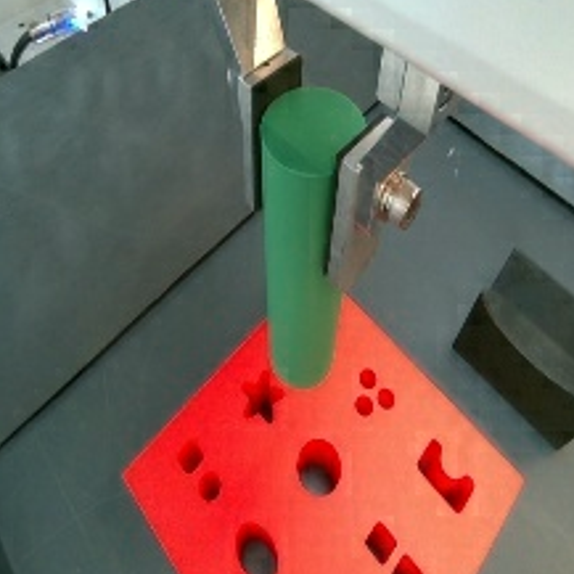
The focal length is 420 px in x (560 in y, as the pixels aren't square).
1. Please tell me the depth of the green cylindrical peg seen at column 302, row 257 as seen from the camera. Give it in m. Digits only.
0.139
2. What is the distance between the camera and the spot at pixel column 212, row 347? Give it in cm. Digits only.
43.0
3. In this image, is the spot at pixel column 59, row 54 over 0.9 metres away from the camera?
no
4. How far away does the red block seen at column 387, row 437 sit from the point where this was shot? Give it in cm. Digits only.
34.0
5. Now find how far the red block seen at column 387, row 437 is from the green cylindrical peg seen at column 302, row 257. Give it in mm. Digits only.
238
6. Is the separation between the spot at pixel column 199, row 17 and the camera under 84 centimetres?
yes
